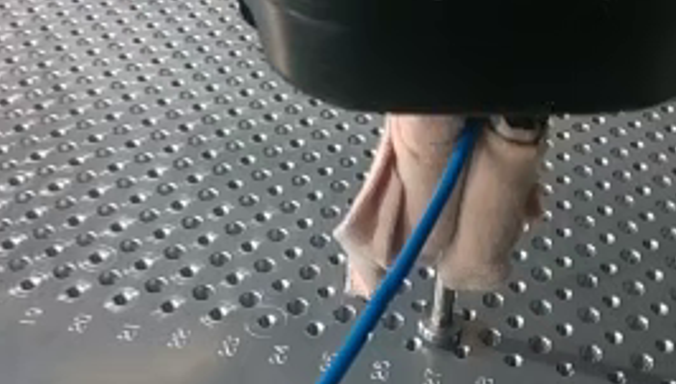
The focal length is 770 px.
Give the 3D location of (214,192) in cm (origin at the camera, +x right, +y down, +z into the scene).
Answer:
(-5.9, 0.0, 37.9)

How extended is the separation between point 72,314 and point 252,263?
7.3 cm

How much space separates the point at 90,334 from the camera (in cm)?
31.1

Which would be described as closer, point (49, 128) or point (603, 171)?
point (603, 171)

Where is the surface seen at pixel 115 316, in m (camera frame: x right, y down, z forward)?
(-0.088, 0.049, 0.318)

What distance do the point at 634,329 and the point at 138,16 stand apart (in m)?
0.365

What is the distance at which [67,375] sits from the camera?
29.6 cm

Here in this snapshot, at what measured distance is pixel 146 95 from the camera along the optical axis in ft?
1.449

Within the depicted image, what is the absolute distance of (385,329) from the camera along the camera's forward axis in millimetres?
310

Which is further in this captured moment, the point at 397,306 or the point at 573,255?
the point at 573,255

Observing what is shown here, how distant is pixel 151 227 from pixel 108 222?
0.020 metres

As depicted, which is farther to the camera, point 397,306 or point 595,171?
point 595,171

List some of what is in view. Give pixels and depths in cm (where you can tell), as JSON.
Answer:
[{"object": "blue cable", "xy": [339, 359]}, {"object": "short post", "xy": [440, 319], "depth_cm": 30.0}]

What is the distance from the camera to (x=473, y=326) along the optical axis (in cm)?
31.1

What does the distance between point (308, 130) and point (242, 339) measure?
0.468 ft

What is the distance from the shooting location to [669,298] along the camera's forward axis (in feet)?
1.051

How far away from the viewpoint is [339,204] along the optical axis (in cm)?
36.9

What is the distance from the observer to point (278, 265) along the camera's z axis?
33.8 cm
